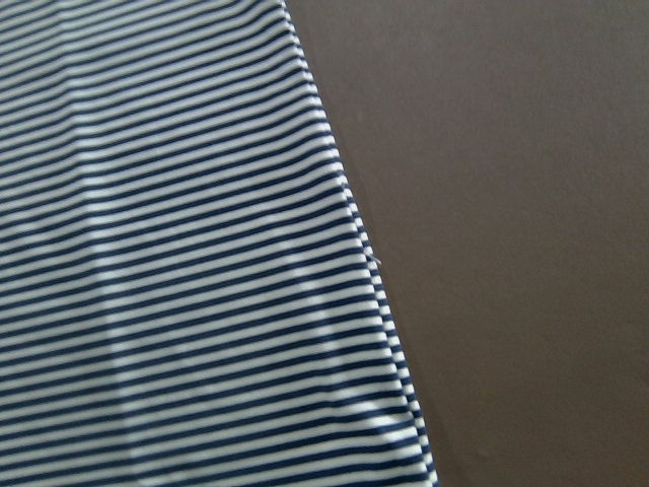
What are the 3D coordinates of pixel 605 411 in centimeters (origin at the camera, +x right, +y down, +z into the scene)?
(10.4, 6.3, 17.4)

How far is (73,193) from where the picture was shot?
0.21m

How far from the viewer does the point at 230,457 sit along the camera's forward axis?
0.608ft

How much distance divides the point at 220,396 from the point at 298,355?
0.04m

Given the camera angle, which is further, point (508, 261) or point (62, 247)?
point (62, 247)

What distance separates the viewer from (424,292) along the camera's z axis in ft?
0.62

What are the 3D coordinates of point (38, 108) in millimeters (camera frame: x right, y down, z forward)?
(-137, -64, 222)

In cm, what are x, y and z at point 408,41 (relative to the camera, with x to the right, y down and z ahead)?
(3.6, -8.7, 20.4)

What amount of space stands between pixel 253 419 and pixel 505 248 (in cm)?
12.1

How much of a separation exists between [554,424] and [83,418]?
18.8 centimetres

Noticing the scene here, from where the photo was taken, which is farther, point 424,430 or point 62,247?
point 62,247

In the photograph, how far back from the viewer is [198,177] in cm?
20.5

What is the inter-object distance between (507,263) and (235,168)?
11.9 cm

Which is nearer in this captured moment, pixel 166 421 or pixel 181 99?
pixel 166 421

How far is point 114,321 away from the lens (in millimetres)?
200

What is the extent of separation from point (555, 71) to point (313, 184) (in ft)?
0.36

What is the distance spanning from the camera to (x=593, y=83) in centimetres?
19.1

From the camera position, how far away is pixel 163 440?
190 mm

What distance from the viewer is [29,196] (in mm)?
215

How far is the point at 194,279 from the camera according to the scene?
19.8 cm
